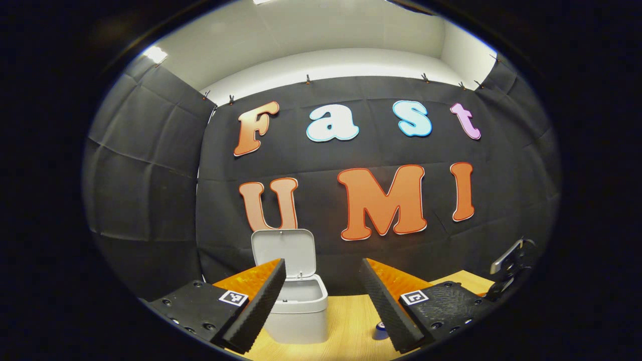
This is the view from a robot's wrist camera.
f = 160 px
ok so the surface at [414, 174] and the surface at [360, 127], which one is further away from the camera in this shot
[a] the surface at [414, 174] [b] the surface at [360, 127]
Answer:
[b]
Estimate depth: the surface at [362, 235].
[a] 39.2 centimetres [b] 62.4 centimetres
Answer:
[b]
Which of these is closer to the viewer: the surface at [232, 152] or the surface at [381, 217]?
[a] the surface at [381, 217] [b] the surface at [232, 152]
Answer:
[a]
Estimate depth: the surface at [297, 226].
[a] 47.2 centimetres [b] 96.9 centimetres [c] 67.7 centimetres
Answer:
[c]
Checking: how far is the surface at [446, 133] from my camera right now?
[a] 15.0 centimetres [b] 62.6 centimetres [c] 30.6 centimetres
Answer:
[b]
